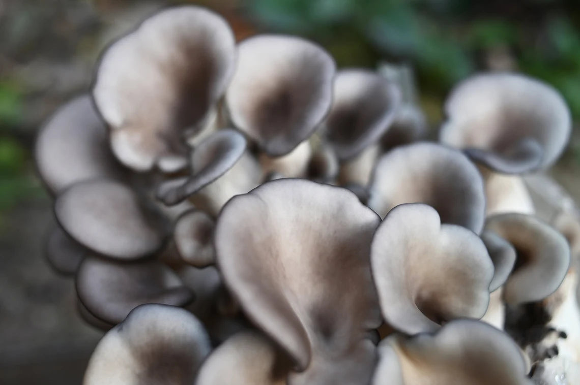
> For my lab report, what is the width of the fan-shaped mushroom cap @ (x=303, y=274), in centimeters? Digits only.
5.9
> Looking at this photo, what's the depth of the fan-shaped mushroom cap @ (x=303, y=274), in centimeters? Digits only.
31.5
